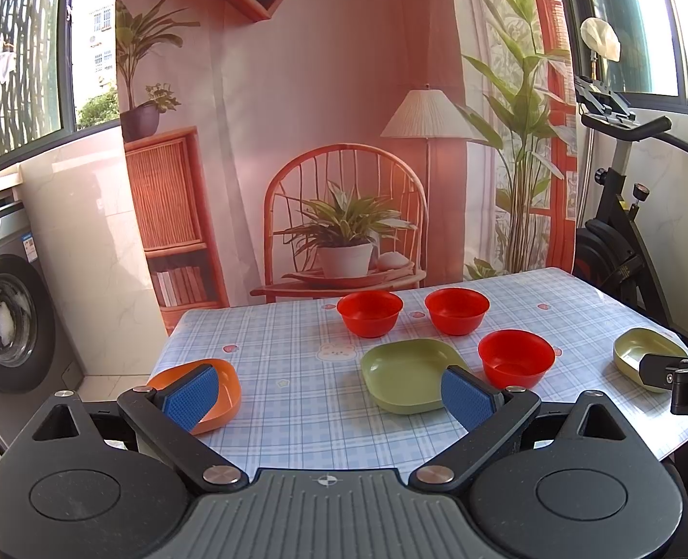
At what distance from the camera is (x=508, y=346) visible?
463 millimetres

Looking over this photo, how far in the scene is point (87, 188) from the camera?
2.990ft

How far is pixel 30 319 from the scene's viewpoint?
34.12 inches

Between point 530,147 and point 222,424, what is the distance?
0.884 m

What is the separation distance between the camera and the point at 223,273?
0.810 meters

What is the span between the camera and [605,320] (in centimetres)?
52.4

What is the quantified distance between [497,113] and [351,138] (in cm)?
36.4

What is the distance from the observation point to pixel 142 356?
3.857 ft

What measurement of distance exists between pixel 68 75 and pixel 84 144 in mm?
364

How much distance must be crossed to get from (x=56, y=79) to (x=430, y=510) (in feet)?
5.013

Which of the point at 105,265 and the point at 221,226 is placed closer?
the point at 221,226

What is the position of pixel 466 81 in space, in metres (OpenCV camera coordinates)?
(0.285, -0.450, 0.694)

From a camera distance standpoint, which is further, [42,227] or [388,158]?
[42,227]

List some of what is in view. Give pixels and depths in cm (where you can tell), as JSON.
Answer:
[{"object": "green square plate", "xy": [408, 374], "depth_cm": 46.3}, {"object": "printed backdrop", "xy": [336, 148], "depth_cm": 73.0}, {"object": "washing machine", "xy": [1, 324]}, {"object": "orange plate", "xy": [230, 397], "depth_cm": 42.4}]

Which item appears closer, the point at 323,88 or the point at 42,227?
the point at 323,88

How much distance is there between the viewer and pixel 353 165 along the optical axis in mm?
749

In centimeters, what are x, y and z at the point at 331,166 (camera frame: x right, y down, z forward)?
(-2.6, -24.2, 74.4)

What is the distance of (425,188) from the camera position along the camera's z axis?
79.1 centimetres
